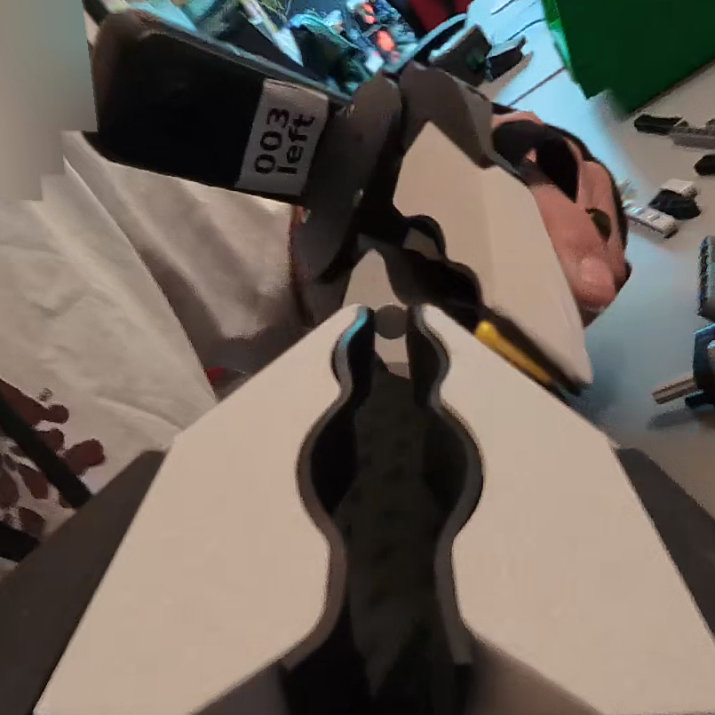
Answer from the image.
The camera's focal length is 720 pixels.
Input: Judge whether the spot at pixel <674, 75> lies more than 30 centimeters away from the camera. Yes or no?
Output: yes
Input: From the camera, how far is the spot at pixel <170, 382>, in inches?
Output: It's roughly 13.4 inches from the lens.
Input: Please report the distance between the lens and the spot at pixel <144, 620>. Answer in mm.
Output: Around 73 millimeters.
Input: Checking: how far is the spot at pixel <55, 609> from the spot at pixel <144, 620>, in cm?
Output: Close to 1.0 centimeters.
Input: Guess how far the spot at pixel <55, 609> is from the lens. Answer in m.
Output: 0.075 meters from the camera.
